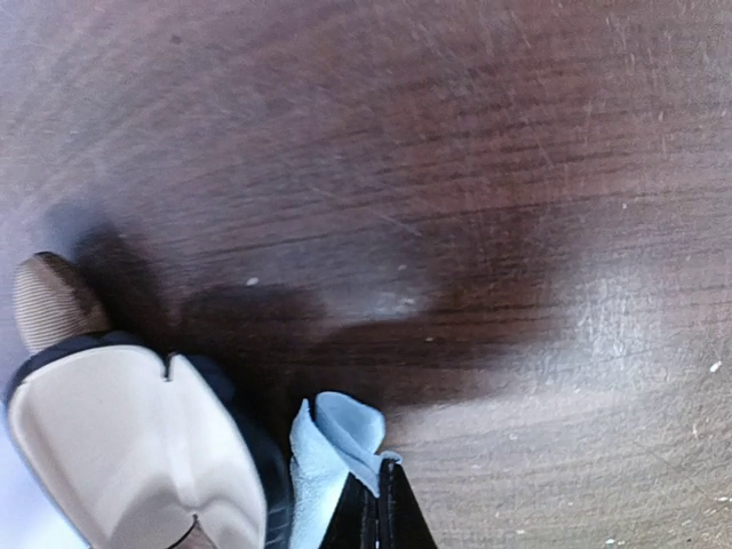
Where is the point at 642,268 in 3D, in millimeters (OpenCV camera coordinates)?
(61, -1, 72)

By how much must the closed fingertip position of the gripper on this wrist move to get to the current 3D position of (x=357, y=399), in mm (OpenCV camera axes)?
(-6, -17, 18)

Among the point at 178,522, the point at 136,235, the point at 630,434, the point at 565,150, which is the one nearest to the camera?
the point at 565,150

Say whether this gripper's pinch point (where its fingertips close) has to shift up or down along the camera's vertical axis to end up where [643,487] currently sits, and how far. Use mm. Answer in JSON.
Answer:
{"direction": "down", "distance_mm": 19}

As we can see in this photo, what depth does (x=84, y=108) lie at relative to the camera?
0.099 m

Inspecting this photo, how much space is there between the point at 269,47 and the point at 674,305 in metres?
0.113

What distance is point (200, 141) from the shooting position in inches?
3.60

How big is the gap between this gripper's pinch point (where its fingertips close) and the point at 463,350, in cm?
4.1

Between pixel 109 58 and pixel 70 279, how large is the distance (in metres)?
0.079

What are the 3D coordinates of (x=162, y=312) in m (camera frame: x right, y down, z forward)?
(-0.073, 0.014, 0.122)

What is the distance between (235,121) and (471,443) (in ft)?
0.361

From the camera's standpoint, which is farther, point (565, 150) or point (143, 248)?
point (143, 248)

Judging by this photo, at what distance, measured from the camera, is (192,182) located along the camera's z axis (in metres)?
0.097

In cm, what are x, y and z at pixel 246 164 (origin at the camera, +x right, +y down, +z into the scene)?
(-3.1, -2.7, 9.0)

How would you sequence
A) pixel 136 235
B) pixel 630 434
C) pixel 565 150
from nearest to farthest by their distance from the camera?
pixel 565 150
pixel 630 434
pixel 136 235

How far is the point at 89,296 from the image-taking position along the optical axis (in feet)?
0.391

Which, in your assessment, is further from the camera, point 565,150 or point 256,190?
point 256,190

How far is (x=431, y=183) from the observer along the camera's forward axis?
80mm

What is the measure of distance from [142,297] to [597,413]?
0.497ft

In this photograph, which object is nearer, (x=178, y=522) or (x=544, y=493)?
(x=544, y=493)

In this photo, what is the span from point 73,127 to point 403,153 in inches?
4.68

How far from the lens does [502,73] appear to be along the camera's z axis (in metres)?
0.067

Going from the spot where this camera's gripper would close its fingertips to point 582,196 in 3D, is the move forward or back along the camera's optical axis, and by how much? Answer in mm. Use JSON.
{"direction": "back", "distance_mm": 21}

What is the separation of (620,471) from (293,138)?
13.7 centimetres

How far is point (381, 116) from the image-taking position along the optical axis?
0.077m

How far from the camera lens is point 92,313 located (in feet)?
0.383

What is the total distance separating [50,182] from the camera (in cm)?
11.8
